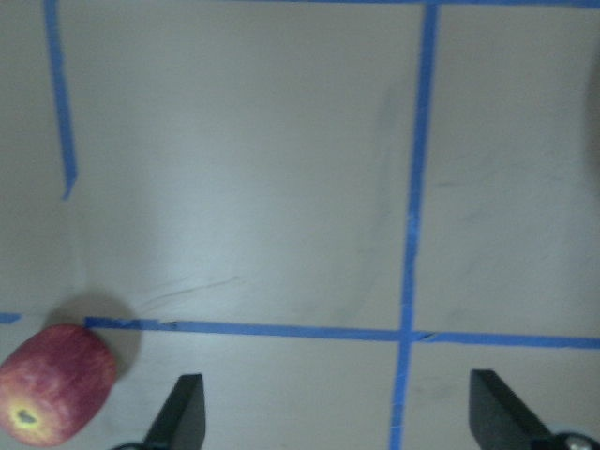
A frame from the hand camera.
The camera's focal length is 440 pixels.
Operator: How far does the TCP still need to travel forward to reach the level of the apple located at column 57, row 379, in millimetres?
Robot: It's 124 millimetres.
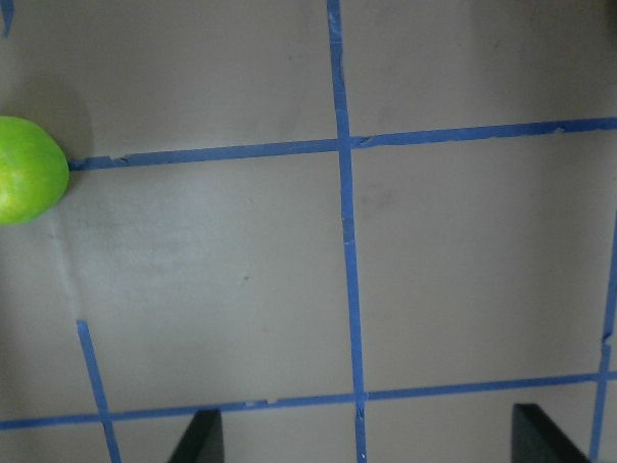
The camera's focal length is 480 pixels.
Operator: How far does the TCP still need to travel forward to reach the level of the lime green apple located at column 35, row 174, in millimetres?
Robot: It's 187 millimetres.
